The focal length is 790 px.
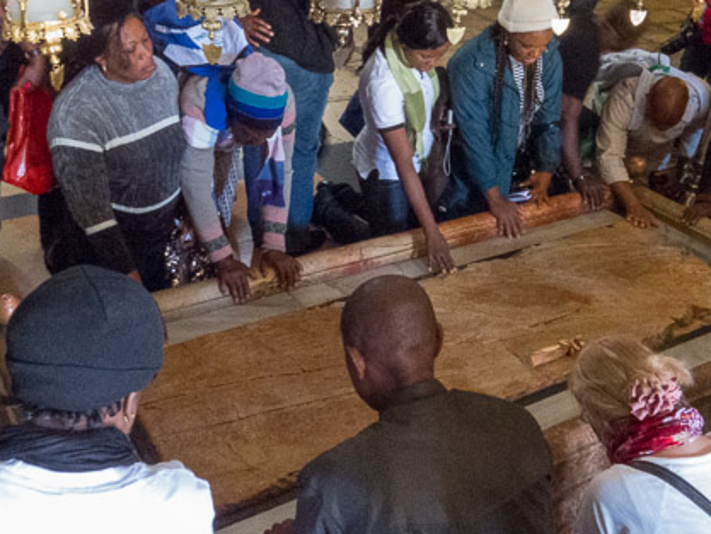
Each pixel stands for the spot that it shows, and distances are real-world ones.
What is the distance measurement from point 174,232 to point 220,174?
1.00 ft

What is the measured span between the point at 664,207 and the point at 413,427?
85.1 inches

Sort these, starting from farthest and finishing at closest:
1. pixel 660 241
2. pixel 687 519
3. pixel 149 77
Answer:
1. pixel 660 241
2. pixel 149 77
3. pixel 687 519

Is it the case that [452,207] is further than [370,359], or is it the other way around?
[452,207]

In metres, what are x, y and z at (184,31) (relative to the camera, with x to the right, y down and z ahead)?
(-0.59, -0.81, 2.71)

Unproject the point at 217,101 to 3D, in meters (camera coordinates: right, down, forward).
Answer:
(-0.49, -0.59, 2.79)

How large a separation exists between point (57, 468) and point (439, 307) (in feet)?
5.15

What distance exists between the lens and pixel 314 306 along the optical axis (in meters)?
2.67

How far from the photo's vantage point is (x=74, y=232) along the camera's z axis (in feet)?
9.14

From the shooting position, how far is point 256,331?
254cm

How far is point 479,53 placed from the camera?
3199 mm

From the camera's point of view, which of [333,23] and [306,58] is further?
[306,58]

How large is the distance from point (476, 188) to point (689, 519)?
2.04 meters

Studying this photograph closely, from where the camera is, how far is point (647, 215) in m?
3.25

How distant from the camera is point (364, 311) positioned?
5.50 ft

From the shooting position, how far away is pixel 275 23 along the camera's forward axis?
3189 millimetres

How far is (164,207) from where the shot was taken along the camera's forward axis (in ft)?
9.26

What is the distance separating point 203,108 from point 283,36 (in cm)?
64

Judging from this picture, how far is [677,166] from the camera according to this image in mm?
3666

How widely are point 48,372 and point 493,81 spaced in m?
2.37

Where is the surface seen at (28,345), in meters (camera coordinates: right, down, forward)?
(-0.53, 0.12, 1.34)

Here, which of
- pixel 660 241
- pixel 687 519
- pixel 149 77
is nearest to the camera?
pixel 687 519
